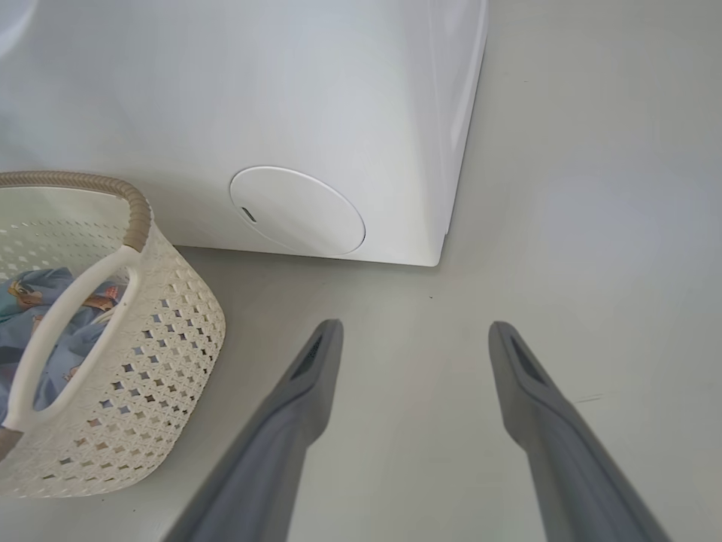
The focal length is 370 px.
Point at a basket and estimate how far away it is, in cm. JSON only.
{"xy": [40, 219], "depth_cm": 31.2}
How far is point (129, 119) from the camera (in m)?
0.223
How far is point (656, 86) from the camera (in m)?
0.417
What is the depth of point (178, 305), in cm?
26.2
